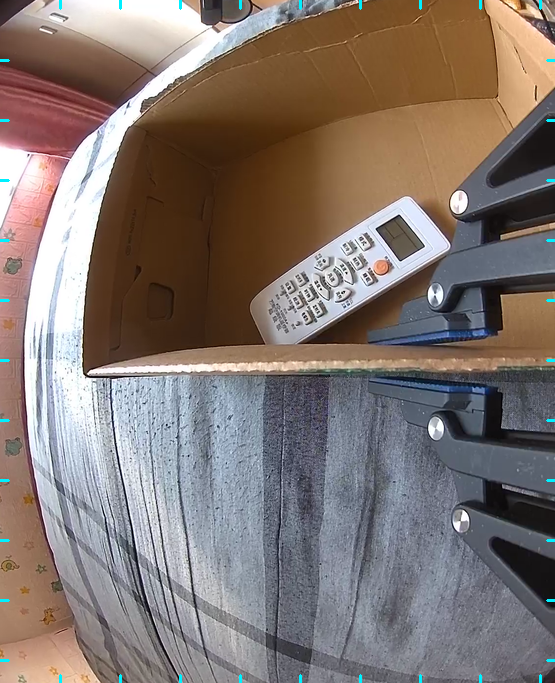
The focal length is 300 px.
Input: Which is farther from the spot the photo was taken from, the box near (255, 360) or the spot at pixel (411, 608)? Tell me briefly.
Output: The spot at pixel (411, 608) is more distant.
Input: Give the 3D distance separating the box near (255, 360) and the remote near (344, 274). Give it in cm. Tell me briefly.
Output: I'd say 10.3 centimeters.
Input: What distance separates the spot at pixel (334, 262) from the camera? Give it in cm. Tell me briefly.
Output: Depth: 18.3 centimeters.
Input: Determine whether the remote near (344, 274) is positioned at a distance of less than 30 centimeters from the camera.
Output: yes
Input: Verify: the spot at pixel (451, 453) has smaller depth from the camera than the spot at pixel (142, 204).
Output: yes
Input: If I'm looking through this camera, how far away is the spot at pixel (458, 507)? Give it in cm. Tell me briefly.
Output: Its depth is about 6.0 centimeters.
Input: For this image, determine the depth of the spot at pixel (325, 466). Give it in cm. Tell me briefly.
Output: The camera is 19.3 centimeters from the spot at pixel (325, 466).
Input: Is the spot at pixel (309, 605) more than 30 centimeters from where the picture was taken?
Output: no
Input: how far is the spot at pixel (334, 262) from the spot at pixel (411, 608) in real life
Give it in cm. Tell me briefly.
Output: Straight line: 25.4 centimeters.
